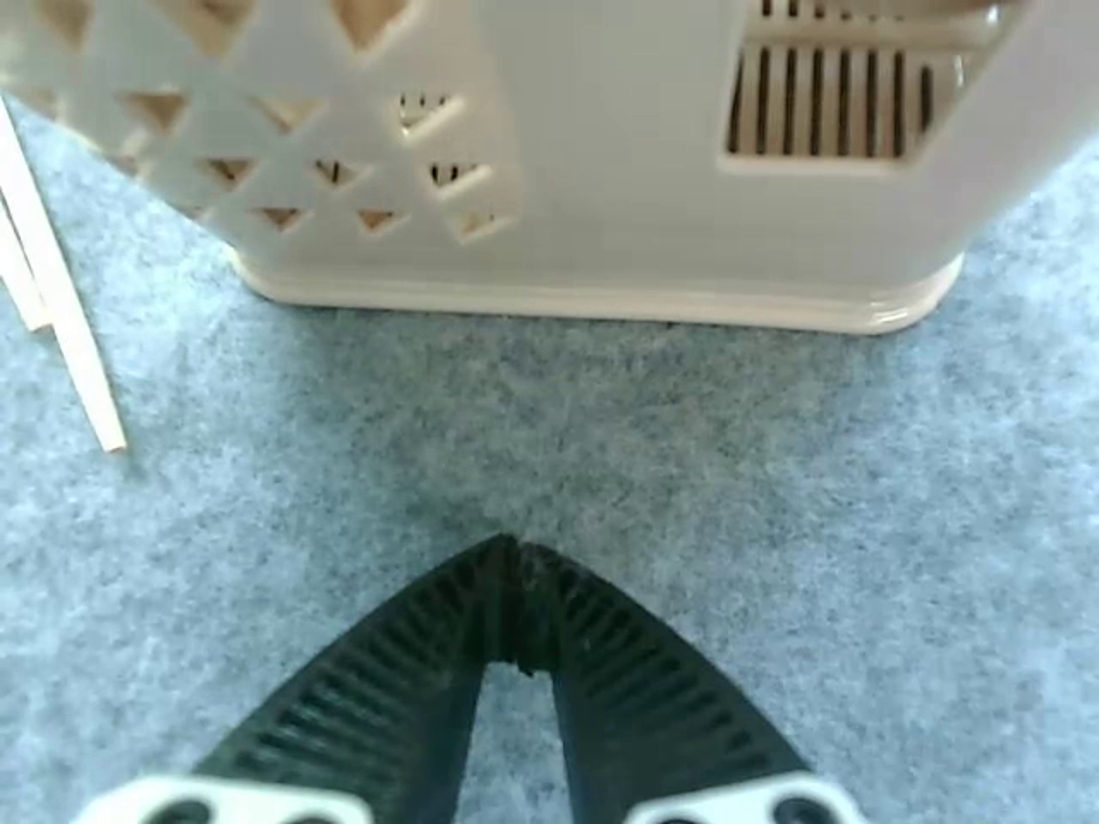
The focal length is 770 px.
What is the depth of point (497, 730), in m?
0.14
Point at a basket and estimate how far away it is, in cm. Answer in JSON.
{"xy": [601, 155], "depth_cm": 9.4}
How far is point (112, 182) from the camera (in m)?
0.17
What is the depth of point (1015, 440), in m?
0.14
